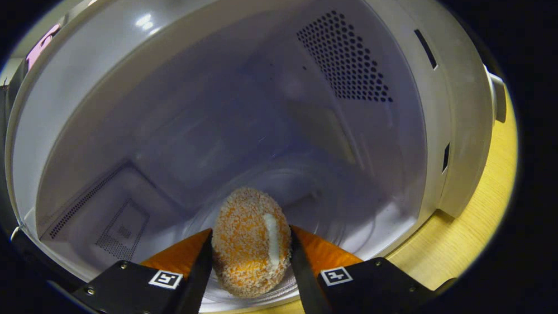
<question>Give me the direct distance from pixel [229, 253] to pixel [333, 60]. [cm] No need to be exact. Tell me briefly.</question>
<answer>I'd say 15 cm.</answer>
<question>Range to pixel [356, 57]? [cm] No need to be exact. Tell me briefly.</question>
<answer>About 7 cm from the camera.</answer>
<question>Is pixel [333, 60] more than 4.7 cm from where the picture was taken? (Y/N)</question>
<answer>Y.</answer>
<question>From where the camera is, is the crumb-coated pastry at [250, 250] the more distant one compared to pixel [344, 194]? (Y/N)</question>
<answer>N.</answer>
